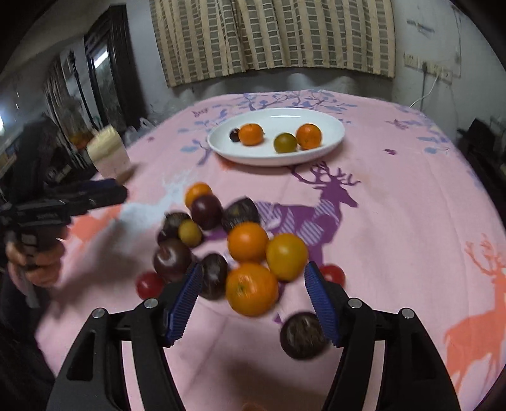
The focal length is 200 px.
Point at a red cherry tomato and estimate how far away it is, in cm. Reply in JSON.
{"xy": [150, 284], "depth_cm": 15.1}
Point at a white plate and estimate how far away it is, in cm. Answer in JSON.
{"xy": [276, 121], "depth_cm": 39.9}
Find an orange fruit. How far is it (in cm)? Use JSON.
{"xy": [252, 289], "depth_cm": 13.3}
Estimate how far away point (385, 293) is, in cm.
13.2
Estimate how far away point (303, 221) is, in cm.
20.6
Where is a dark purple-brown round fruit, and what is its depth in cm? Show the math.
Location: (206, 210)
Endpoints: (203, 195), (210, 230)
Span in pixels = √((210 - 203)² + (230 - 195)²) = 36 px
True span ≈ 3.9 cm
Distance from the camera = focal length × true span / span in pixels = 200 × 3.9 / 36 = 21.7 cm
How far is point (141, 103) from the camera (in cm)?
124.5
